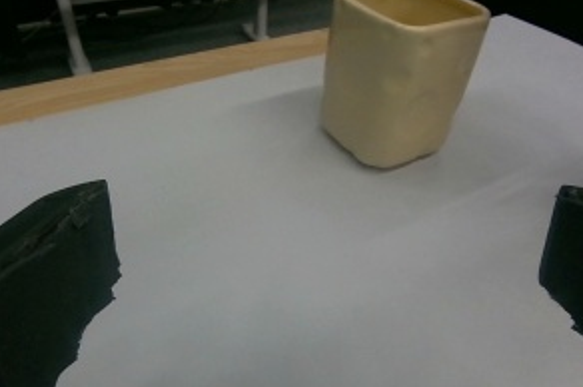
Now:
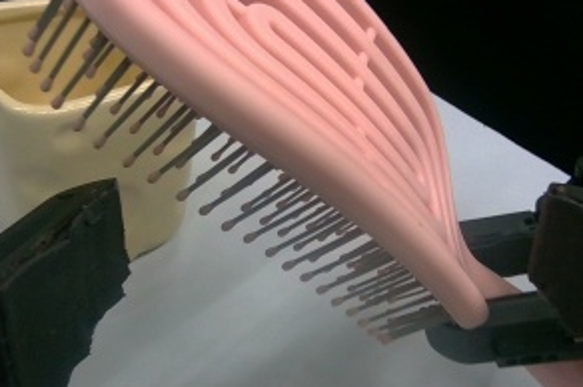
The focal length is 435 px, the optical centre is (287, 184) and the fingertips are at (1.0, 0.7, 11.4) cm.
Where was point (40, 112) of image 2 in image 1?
[421, 29]
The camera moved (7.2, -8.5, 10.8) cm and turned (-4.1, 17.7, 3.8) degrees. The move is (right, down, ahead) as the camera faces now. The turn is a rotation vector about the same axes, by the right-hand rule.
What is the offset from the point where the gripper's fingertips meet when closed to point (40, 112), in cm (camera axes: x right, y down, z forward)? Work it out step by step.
In image 1: (421, 29)
Lens distortion: small
With the camera's turn undone = (421, 29) rotated by (4.1, -17.7, -3.8) degrees = (273, -4)
Parallax in x = 273 - 40 = 233 px
Pixels from centre = 273 - 287 = -14 px
Depth = (focal length * move right - pixels from centre * move ahead) / parallax = (435 * 7.2 - (-14) * 10.8) / 233 = (3132 - (-151.2)) / 233 = 3283.2 / 233 = 14.1 cm
Right of the camera = (x - centre x) * depth / focal length = (40 - 287) * 14.1 / 435 = -8.0 cm
Down from the camera = (y - centre y) * depth / focal length = (112 - 184) * 14.1 / 435 = -2.3 cm
Offset = (right, down, depth) - fingertips = (-8.0, -2.3, 14.1) - (1.0, 0.7, 11.4) = (-9.0, -3.0, 2.7) cm
Between the fingers? no
